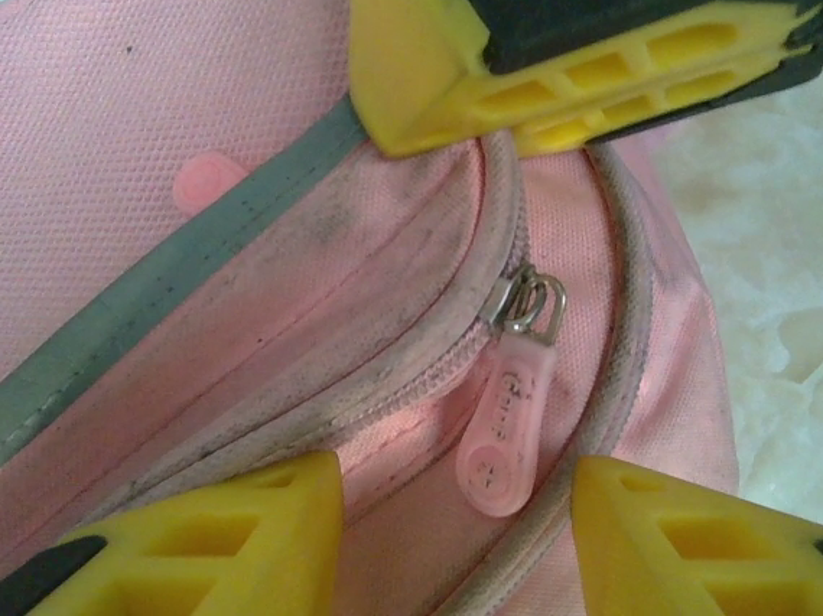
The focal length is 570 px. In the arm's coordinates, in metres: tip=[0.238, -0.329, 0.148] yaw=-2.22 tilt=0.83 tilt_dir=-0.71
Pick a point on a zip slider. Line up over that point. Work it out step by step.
Zip slider: at (498, 449)
Going straight down, the gripper lands at: (456, 482)
Offset right in the picture ≈ 0.007 m
Offset up in the picture ≈ 0.005 m
Picture right, in the arm's axes = (cos(yaw), sin(yaw)) = (cos(-2.22), sin(-2.22)) = (-0.605, -0.797)
Picture up, in the arm's axes = (-sin(yaw), cos(yaw)) = (0.797, -0.605)
Move = offset right × picture right + offset up × picture up = 0.007 × (-0.605, -0.797) + 0.005 × (0.797, -0.605) = (0.000, -0.009) m
New position = tip + move = (0.238, -0.329) + (0.000, -0.009) = (0.238, -0.338) m
Length of the move = √(0.000² + (-0.009)²) = 0.009 m
Already lined up (within 0.02 m)? 0.009 < 0.02, so yes
